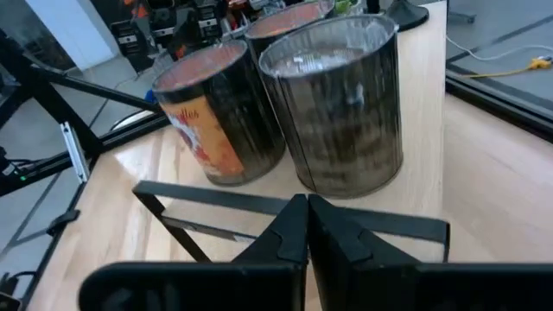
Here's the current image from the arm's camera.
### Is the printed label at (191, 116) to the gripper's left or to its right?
left

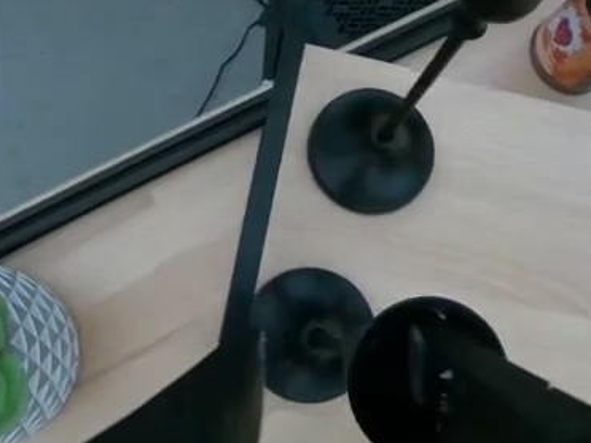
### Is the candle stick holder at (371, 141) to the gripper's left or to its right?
right

